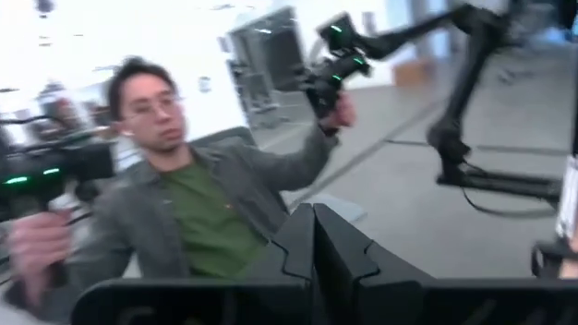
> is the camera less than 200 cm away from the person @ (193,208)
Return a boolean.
True
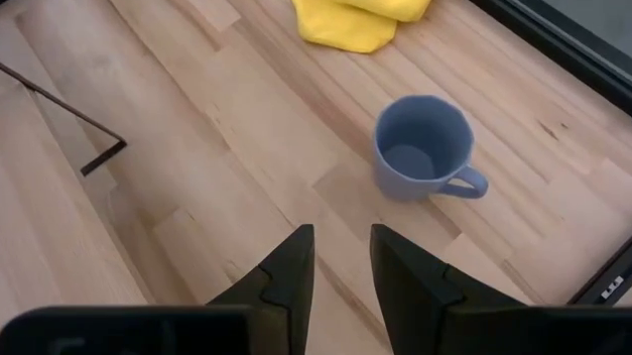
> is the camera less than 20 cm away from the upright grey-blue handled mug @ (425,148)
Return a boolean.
False
